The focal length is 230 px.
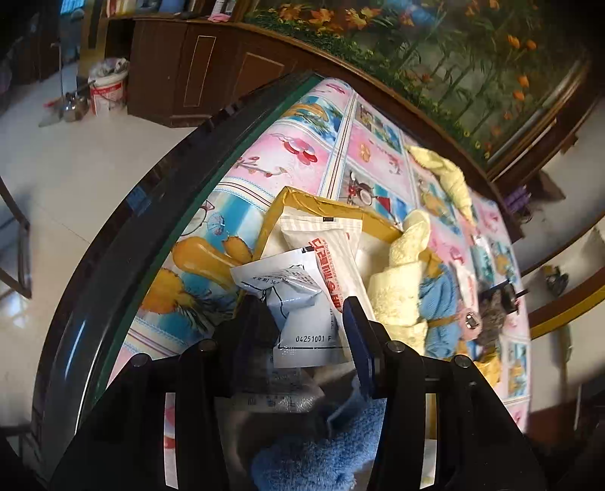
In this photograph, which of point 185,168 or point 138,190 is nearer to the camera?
point 138,190

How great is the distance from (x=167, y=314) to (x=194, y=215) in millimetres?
83

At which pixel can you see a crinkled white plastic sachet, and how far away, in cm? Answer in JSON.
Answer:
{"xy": [303, 302], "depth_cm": 11.6}

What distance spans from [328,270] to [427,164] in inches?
17.45

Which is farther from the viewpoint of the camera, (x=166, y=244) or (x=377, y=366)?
(x=166, y=244)

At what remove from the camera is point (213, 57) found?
0.898m

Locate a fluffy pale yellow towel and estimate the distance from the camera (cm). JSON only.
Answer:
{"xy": [401, 287], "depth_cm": 16.2}

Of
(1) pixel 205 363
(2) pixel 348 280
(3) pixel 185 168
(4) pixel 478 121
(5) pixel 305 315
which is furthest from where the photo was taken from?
(4) pixel 478 121

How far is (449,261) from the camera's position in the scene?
0.303 metres

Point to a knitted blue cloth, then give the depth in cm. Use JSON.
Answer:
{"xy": [438, 302], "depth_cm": 16.7}

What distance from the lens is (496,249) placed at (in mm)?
452

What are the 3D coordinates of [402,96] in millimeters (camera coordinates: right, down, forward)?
(556, -821, 984)

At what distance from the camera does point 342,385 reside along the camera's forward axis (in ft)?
0.392

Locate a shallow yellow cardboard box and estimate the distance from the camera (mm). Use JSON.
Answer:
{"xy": [321, 206], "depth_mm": 186}

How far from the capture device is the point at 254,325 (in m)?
0.093

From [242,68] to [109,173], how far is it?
0.907 meters

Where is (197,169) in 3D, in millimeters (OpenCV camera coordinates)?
(-95, -73, 195)

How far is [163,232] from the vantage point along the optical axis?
15.3 cm

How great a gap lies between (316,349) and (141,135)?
1.527 meters

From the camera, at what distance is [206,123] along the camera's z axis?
24.4 cm

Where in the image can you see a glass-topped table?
(287,151)

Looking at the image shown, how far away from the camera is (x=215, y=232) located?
0.168 m
